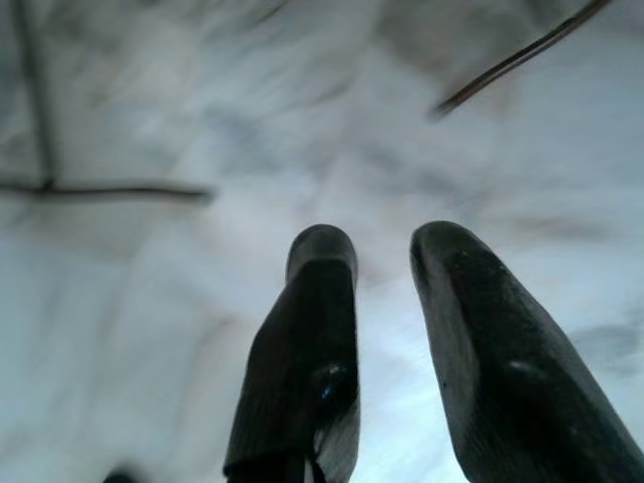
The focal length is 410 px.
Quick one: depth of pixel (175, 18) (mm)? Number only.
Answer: 844
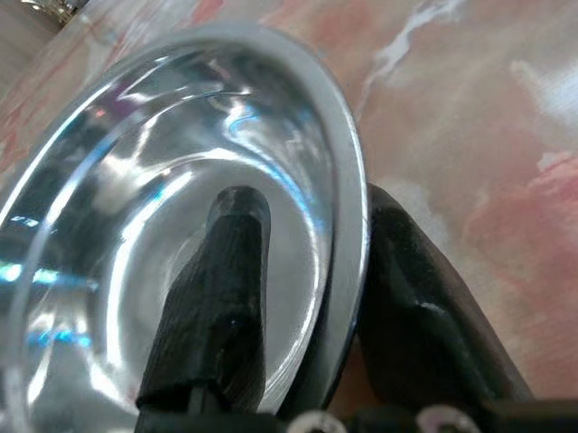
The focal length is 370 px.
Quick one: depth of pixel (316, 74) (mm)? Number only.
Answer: 92
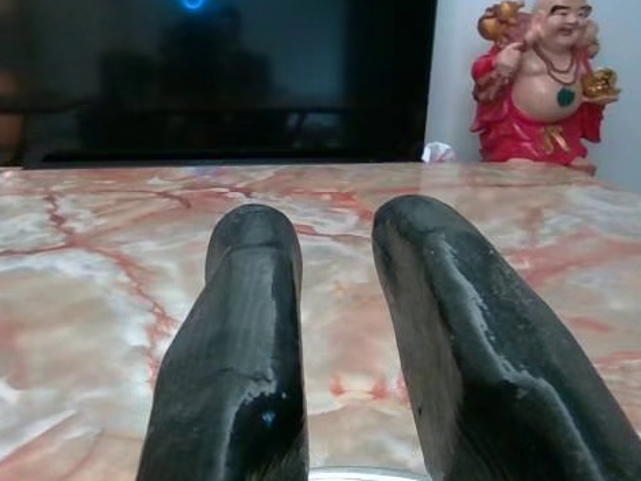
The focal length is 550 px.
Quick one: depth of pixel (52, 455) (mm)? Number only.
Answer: 252
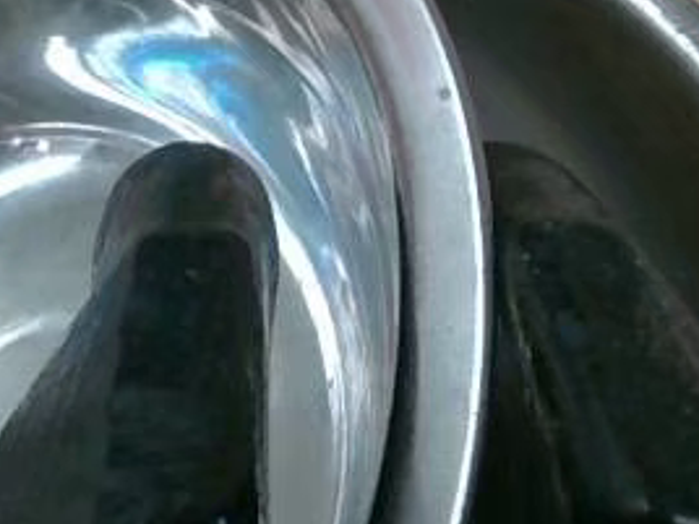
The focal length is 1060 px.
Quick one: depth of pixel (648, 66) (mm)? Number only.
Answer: 124
